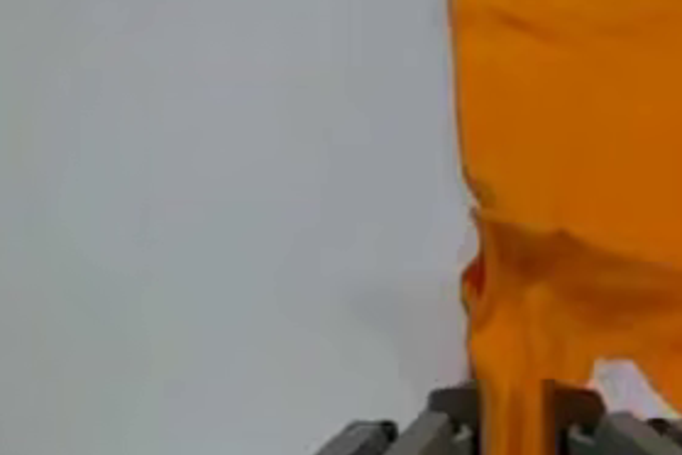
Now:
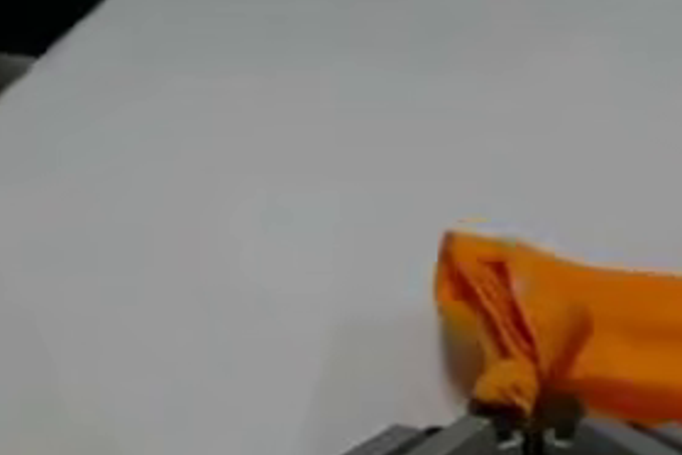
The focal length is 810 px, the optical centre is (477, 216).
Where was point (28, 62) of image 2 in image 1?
out of view
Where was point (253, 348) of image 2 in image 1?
[180, 111]
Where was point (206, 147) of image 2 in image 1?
out of view
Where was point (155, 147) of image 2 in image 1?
out of view
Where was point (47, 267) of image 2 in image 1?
out of view
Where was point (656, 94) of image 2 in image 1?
out of view
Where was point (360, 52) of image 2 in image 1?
out of view
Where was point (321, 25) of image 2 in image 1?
out of view
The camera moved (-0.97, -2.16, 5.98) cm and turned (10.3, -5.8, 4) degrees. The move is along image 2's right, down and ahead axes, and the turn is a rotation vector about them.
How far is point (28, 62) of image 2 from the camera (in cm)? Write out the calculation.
Same point in image 1: out of view, so can't triangulate
Estimated depth ≈ 182.4 cm
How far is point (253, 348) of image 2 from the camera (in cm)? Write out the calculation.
Same point in image 1: (180, 111)
Lens distortion: small
With the camera's turn undone = (180, 111) rotated by (-10.3, 5.8, -4) degrees = (270, 276)
Disparity in y = 276 - 348 = -72 px
Pixels from centre = 276 - 216 = 60 px
Depth = (focal length · move down - pixels from centre · move ahead) / disparity = (810 · (-2.16) - 60 · 5.98) / (-72) = (-1749.6 - 358.8) / (-72) = -2108.4 / (-72) = 29.3 cm
